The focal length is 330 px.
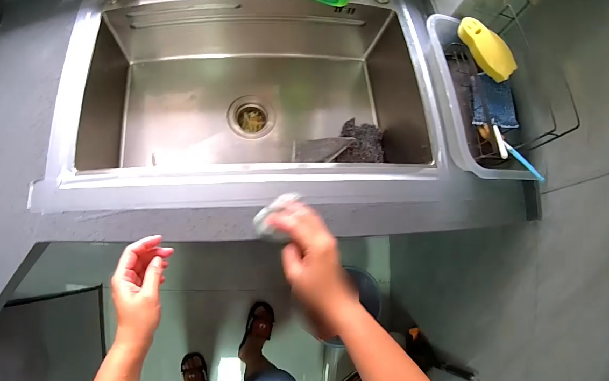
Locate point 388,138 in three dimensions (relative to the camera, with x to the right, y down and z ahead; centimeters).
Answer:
(20.9, -12.6, 79.6)

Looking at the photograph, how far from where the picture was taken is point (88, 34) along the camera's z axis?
1.649ft

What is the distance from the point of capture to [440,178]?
57.9 cm

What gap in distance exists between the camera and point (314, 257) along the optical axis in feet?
1.350

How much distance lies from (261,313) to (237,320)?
0.180 m

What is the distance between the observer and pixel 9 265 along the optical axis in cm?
39.4

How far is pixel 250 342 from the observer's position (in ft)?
3.703

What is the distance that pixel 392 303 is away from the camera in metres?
1.286

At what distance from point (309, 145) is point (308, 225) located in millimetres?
349

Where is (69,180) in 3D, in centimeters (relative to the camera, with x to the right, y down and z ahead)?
(-37.9, -2.1, 44.3)

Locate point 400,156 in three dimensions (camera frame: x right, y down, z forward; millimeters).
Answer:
(238, -83, 791)

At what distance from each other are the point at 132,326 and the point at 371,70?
0.802 meters

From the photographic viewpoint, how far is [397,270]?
1.251 meters

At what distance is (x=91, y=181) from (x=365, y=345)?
18.62 inches

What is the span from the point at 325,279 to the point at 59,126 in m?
0.508

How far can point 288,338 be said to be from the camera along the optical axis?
1216mm

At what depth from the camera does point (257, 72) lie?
126.0 centimetres

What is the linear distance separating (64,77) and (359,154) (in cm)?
64.3
